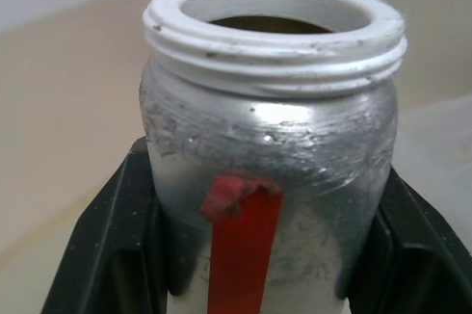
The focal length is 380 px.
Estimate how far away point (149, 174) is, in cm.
7.2
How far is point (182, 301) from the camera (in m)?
0.071
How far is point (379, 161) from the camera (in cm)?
5.9
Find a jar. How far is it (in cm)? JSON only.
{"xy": [268, 91], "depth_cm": 5.3}
